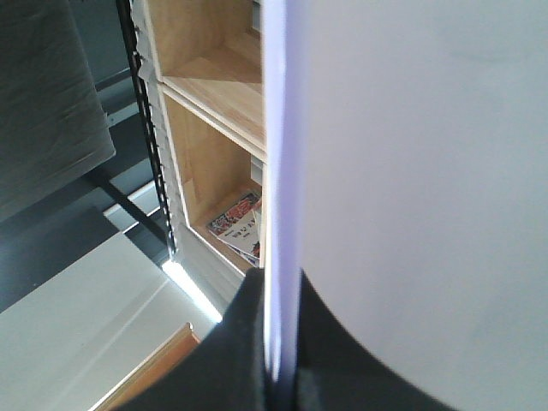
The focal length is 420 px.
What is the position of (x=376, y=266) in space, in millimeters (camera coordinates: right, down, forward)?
(83, 62, 342)

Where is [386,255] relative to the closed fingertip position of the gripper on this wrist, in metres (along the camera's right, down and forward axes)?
(0.089, 0.021, 0.215)

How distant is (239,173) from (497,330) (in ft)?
3.76

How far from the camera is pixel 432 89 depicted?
297 mm

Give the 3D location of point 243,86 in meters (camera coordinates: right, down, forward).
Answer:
(-0.064, -0.226, 0.923)

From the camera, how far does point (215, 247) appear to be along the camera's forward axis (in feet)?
4.30

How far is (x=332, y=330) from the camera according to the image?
0.279ft

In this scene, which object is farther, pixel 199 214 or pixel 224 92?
pixel 199 214

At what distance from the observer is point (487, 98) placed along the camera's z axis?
28.1cm

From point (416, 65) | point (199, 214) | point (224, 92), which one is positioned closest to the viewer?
point (416, 65)

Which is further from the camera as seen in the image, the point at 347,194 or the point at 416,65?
the point at 347,194

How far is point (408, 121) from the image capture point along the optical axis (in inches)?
12.43

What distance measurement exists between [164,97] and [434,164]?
2.589ft

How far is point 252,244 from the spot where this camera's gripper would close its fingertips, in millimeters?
1150

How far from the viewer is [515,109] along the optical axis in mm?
277

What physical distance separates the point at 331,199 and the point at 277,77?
33.1cm

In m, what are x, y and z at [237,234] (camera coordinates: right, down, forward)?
(-0.109, 0.136, 1.309)

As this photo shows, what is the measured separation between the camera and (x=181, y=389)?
0.06 m

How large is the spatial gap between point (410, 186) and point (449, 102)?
0.07 meters

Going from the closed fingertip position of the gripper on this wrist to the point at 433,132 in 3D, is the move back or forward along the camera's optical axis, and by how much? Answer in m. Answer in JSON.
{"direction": "forward", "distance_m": 0.186}

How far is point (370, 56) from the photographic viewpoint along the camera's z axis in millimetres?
308

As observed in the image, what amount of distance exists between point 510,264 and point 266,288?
273 millimetres

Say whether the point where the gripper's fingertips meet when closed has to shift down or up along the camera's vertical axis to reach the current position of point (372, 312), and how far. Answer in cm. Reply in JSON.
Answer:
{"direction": "down", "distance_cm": 7.3}

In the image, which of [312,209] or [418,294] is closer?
[418,294]

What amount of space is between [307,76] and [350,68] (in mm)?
48

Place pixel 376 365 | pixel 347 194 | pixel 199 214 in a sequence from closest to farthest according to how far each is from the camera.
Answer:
pixel 376 365
pixel 347 194
pixel 199 214

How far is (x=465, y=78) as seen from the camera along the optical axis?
0.931ft
